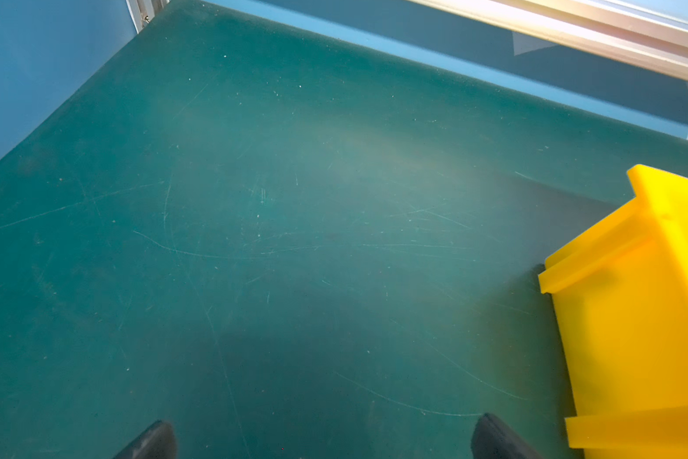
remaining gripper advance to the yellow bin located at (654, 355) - 1.4 inches.
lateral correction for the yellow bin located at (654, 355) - Right.
